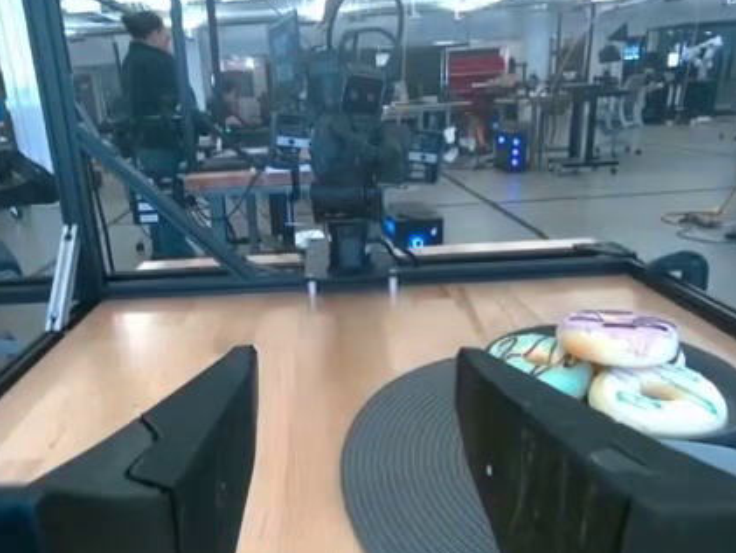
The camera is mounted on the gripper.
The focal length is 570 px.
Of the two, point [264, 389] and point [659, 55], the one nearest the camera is point [264, 389].
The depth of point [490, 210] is 3.60m.
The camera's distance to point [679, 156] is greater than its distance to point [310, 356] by 3.67m.
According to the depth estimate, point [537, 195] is 3.91m from the camera.
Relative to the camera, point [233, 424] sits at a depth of 0.08m.
